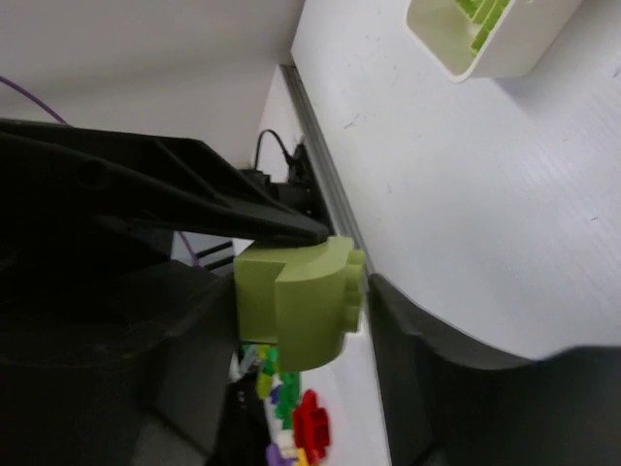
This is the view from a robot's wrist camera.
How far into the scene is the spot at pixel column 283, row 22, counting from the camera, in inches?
25.8 inches
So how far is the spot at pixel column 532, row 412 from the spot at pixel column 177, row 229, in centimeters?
11.6 centimeters
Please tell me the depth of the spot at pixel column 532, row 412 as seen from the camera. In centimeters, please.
4.1 centimeters
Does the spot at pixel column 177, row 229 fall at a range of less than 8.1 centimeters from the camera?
No
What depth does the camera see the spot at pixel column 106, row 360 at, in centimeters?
6.3 centimeters
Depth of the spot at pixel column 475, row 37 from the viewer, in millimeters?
302 millimeters
